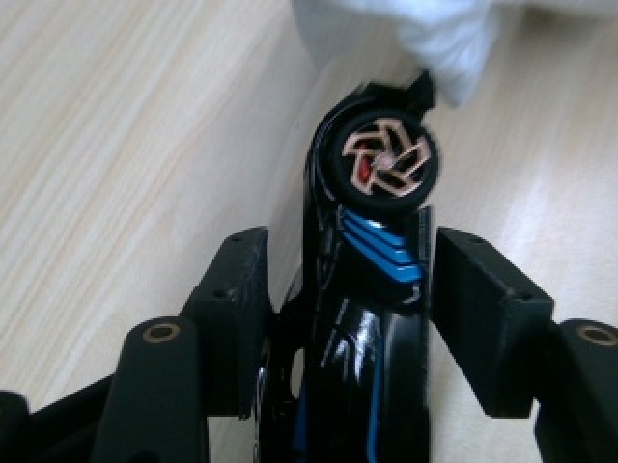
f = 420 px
Query: Distance of the surface at <78, 24> from the lens? Measure in metres. Tell me briefly.
Result: The depth is 0.180 metres.
Query: Does the gap between the lens and the surface at <60, 236> exceed 0.066 metres? Reply YES or NO.
Result: YES.
Query: How far apart are the surface at <381, 415> and the surface at <60, 236> in real space, point to point? Measure in metres. Tell me briefly.
Result: Straight line: 0.136 metres.
Query: Is distance camera to the surface at <159, 24> smaller than 0.4 metres? Reply YES or NO.
Result: YES.
